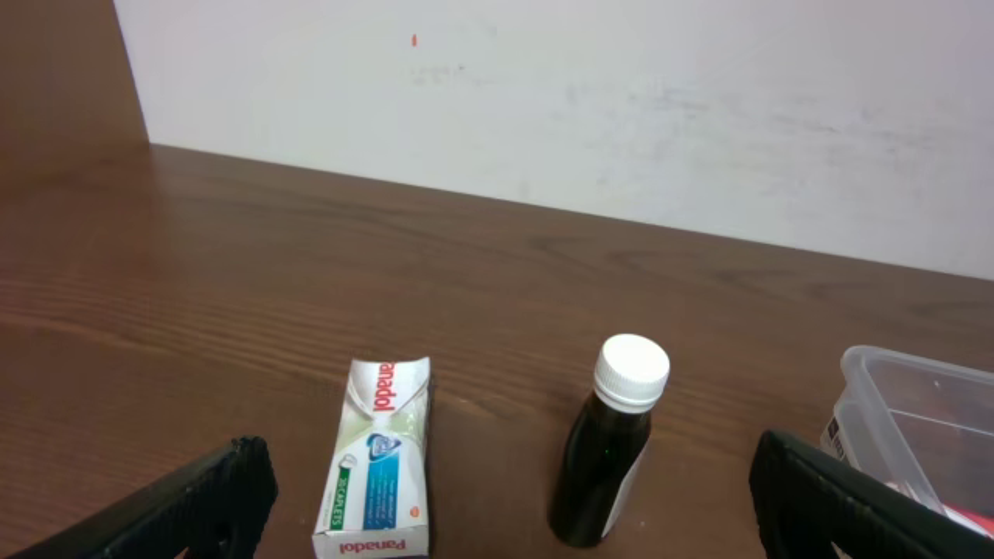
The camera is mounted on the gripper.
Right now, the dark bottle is 138 millimetres from the gripper tips.
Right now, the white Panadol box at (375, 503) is 165 millimetres from the gripper tips.
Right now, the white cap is 130 millimetres from the gripper tips.
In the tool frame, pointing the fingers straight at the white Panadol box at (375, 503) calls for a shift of 58 millimetres left and 123 millimetres down.
